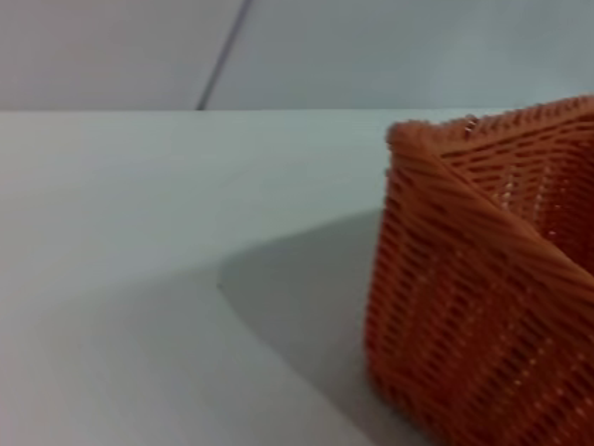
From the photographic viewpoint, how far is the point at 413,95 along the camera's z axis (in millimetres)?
617

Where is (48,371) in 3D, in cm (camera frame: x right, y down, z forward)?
(-7.6, 4.6, 27.0)

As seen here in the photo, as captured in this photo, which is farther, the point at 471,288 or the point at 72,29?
the point at 72,29

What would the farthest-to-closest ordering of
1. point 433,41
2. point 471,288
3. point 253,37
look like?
point 433,41 → point 253,37 → point 471,288

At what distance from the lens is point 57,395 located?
0.26m

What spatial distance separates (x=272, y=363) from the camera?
319 mm

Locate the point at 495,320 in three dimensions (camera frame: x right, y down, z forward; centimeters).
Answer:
(6.4, 3.2, 27.6)

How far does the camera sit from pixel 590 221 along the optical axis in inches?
19.40

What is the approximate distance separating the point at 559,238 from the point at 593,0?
311mm

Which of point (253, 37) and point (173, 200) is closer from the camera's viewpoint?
point (173, 200)

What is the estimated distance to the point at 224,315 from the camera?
1.088ft

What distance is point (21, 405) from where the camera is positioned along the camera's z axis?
25.5 cm

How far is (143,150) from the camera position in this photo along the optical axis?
412 mm

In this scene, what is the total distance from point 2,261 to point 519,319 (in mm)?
175

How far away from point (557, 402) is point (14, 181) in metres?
0.22

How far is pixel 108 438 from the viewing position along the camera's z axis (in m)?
0.26

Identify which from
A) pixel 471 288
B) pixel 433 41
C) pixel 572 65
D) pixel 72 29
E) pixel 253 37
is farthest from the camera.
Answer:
pixel 572 65

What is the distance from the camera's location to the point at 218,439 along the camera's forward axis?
276 millimetres

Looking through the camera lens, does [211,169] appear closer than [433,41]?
Yes

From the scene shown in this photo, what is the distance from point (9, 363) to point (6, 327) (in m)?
0.01

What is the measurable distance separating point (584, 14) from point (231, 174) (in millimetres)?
433

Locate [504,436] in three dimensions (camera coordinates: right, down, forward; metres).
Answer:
(0.070, 0.072, 0.289)

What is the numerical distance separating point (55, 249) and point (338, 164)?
21.2cm
